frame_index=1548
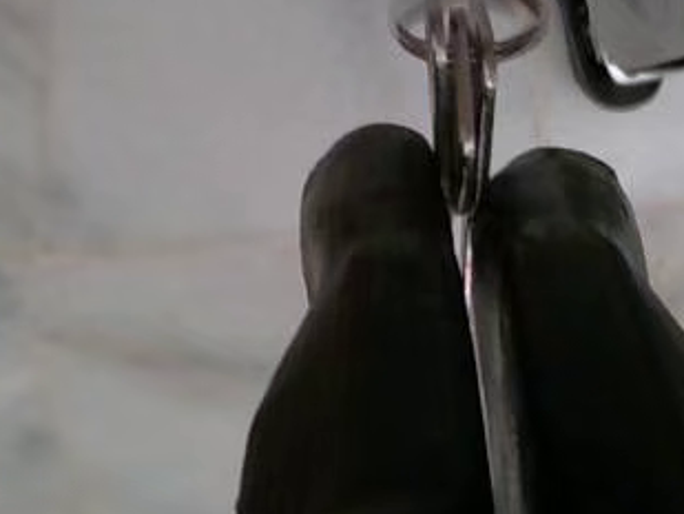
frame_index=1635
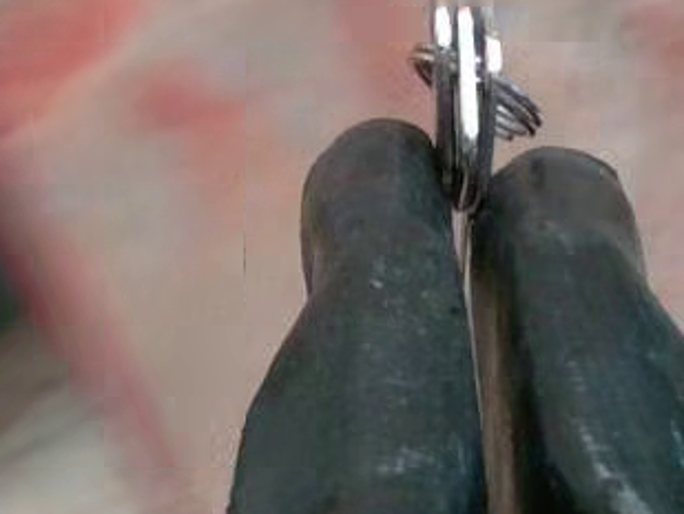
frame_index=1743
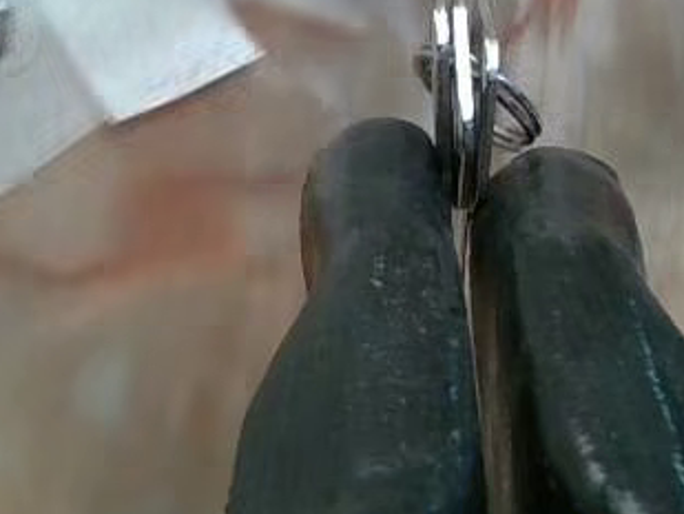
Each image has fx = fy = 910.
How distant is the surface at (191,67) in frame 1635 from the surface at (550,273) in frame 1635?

My estimate is 16.0 cm.

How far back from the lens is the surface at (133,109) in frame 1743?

Depth: 13.8 cm.

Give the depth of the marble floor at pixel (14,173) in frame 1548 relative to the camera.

The camera is 64.9 cm from the marble floor at pixel (14,173) in frame 1548.

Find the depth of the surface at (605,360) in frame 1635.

Approximately 6.2 cm.

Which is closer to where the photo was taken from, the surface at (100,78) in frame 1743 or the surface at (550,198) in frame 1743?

Going with the surface at (550,198) in frame 1743.

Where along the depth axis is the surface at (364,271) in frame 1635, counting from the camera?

7.0 cm.

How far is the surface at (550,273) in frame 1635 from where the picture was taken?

Roughly 7.2 cm.

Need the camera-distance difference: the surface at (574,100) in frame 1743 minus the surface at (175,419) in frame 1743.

By about 9.7 cm.

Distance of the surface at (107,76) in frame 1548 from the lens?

60.6 cm, roughly.

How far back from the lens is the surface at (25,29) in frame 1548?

59.5 cm.

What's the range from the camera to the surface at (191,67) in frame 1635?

21.6 cm.

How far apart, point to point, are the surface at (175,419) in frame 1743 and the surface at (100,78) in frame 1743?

Straight line: 5.7 cm.

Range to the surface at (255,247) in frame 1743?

16.2 cm or so.

